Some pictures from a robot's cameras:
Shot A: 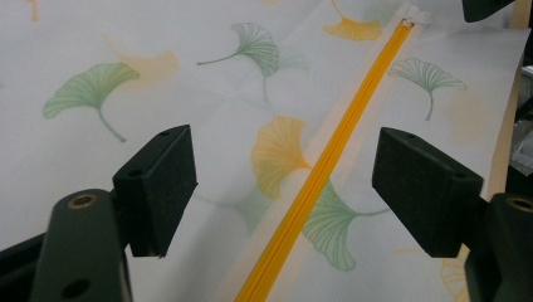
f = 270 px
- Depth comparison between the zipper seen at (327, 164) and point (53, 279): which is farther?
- The zipper seen at (327, 164)
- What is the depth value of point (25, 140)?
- 0.144 meters
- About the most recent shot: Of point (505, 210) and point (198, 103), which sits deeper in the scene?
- Point (198, 103)
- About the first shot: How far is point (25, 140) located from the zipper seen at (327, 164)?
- 0.167 meters
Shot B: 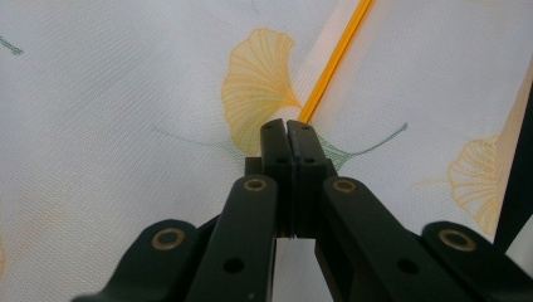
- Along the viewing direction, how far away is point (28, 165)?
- 0.101 meters
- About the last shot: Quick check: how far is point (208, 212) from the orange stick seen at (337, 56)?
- 0.094 meters
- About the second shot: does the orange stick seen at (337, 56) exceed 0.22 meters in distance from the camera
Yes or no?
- No
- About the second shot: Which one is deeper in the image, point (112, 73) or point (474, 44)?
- Point (474, 44)
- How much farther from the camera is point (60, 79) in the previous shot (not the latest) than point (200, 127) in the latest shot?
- 0.051 meters
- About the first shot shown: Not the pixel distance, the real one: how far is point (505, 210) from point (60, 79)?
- 0.219 meters
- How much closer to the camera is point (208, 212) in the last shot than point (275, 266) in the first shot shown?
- 0.024 meters
